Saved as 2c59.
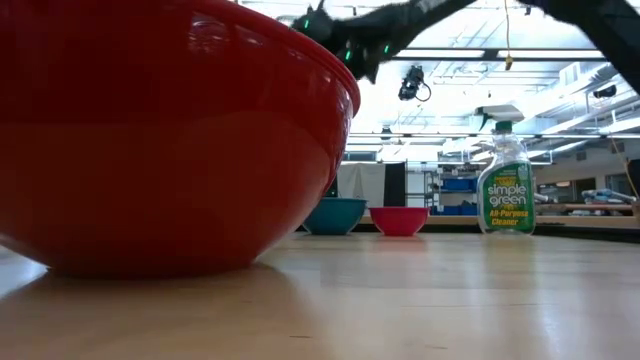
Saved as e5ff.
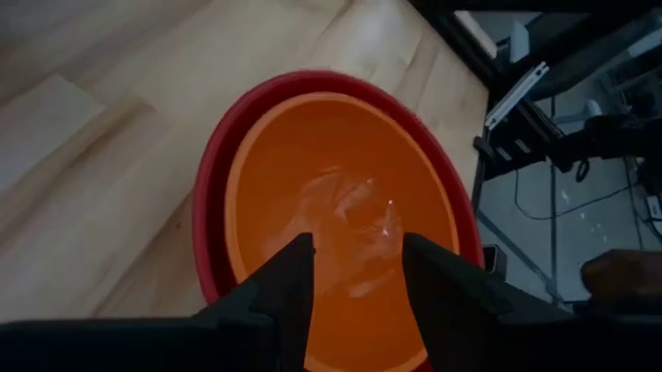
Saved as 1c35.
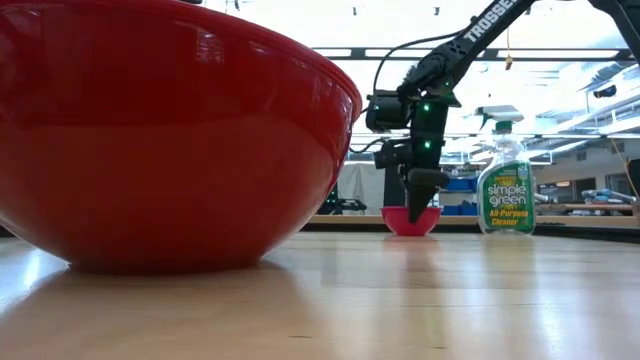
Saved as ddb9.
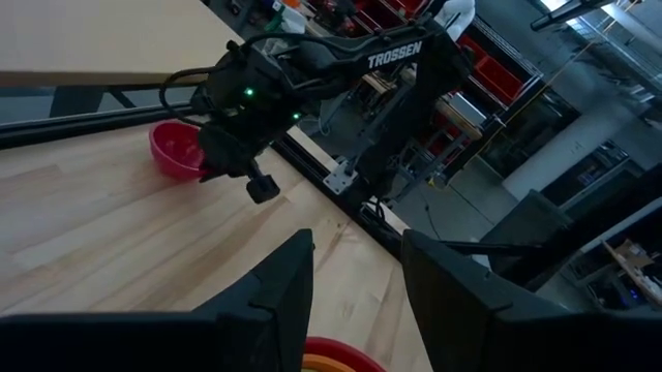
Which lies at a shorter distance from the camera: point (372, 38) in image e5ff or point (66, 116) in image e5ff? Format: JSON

{"value": "point (66, 116) in image e5ff"}

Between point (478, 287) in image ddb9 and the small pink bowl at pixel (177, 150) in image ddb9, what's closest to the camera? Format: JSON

{"value": "point (478, 287) in image ddb9"}

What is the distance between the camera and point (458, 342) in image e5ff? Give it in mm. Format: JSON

{"value_mm": 70}

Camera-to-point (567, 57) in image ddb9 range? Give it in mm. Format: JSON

{"value_mm": 4638}

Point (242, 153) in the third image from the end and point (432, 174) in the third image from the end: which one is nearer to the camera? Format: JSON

{"value": "point (242, 153) in the third image from the end"}

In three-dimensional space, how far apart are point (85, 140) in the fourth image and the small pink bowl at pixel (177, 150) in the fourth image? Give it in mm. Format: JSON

{"value_mm": 132}

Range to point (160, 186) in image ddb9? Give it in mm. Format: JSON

{"value_mm": 503}

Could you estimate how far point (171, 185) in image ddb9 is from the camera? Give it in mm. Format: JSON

{"value_mm": 518}

